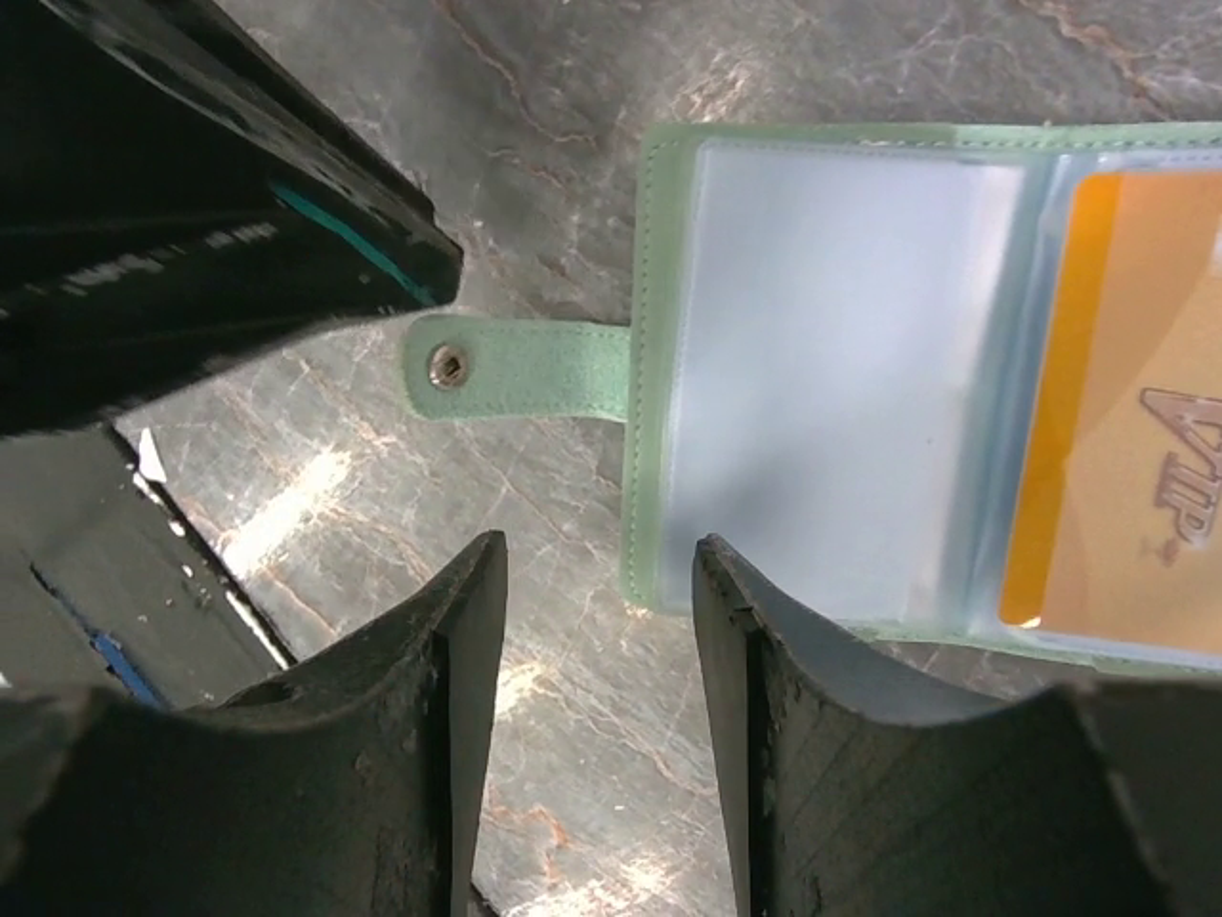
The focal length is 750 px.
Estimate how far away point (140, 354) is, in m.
0.116
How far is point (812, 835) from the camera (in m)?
0.066
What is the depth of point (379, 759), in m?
0.063
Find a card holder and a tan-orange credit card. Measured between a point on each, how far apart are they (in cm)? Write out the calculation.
Card holder: pixel (867, 348), depth ≈ 14.4 cm
Tan-orange credit card: pixel (1114, 558), depth ≈ 13.9 cm
Offset across the image ≈ 6.0 cm
Depth offset = 14.4 - 13.9 = 0.5 cm
Total distance = √(offset across the image² + depth offset²) = √(6.0² + 0.5²) = 6.0 cm
